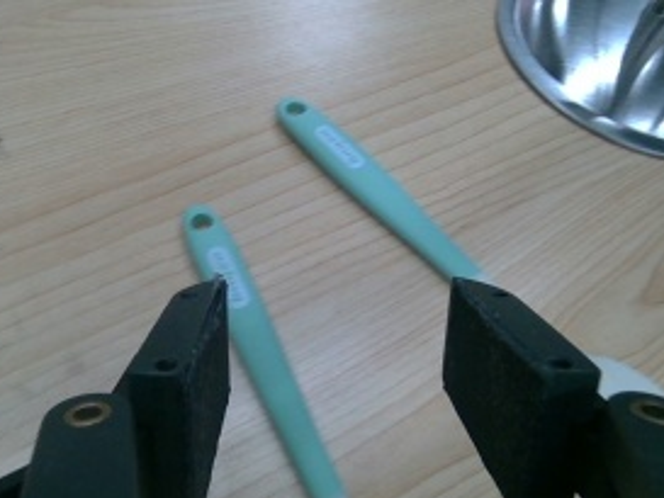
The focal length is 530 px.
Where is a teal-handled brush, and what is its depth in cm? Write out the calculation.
Pixel: (217, 261)
Endpoints: (263, 405), (298, 389)
Apparent size = √((298 - 263)² + (405 - 389)²) = 38 px
Real size ≈ 1.2 cm
Distance from the camera = focal length · real size / apparent size = 530 · 1.2 / 38 = 16.7 cm
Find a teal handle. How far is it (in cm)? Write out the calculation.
Pixel: (329, 146)
Endpoints: (365, 208), (392, 180)
Apparent size = √((392 - 365)² + (208 - 180)²) = 39 px
Real size ≈ 1.5 cm
Distance from the camera = focal length · real size / apparent size = 530 · 1.5 / 39 = 20.4 cm
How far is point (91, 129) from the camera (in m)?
0.205
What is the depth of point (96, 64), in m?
0.222
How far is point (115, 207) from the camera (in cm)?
18.9
